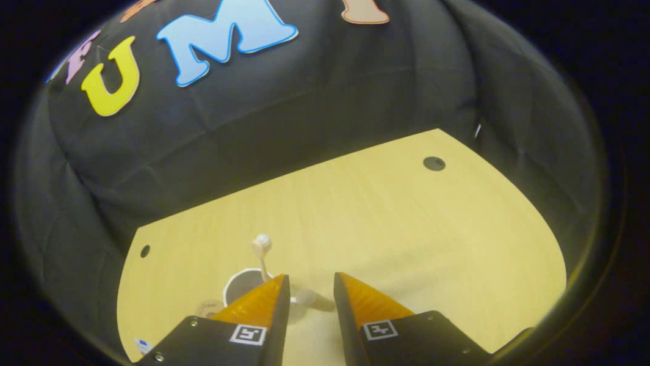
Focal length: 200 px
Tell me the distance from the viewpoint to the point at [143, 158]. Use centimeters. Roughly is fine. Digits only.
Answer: 49
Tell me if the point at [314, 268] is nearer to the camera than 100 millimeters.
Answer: No.
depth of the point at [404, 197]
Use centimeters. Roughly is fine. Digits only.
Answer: 39
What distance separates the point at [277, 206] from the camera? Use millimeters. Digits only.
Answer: 468
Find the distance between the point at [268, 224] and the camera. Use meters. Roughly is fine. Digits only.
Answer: 0.43
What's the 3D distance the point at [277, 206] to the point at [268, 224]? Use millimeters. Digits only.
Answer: 60
